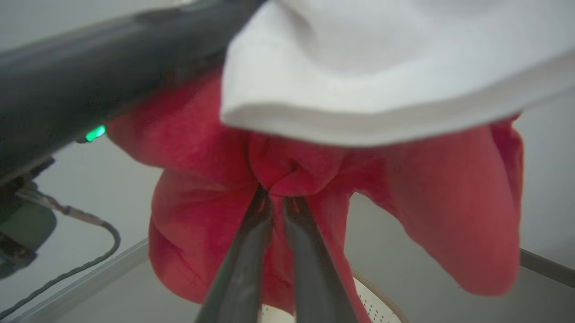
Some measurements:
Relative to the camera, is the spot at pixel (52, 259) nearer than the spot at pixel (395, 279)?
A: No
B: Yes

B

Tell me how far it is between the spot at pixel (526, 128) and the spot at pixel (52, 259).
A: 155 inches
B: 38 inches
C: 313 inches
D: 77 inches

B

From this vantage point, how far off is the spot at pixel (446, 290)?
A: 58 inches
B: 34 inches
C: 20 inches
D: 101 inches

C

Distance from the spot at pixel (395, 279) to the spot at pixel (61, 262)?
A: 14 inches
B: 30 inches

B

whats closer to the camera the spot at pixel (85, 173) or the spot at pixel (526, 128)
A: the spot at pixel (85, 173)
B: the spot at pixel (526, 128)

B

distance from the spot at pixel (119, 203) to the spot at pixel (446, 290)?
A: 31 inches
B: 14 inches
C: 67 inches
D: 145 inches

A

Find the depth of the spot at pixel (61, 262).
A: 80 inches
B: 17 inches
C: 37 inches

B

